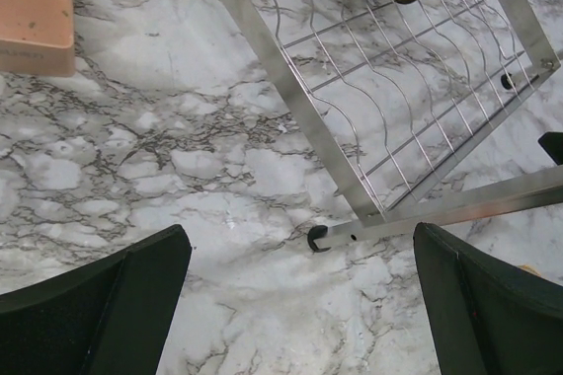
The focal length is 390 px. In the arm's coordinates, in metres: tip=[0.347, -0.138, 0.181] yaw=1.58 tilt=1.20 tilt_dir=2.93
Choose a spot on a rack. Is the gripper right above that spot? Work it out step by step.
Rack: at (393, 89)
Going straight down, the gripper lands at: (196, 260)
Offset right in the image ≈ 0.197 m
Offset up in the image ≈ 0.193 m
Image right, in the arm's axes = (cos(yaw), sin(yaw)) = (cos(1.58), sin(1.58)) = (-0.009, 1.000)
Image up, in the arm's axes = (-sin(yaw), cos(yaw)) = (-1.000, -0.009)
Move = offset right × image right + offset up × image up = 0.197 × (-0.009, 1.000) + 0.193 × (-1.000, -0.009) = (-0.195, 0.195) m
New position = tip + move = (0.347, -0.138) + (-0.195, 0.195) = (0.152, 0.057) m
Distance to move = √((-0.195)² + 0.195²) = 0.276 m
Lined up (within 0.02 m)? 0.276 ≥ 0.02, so no
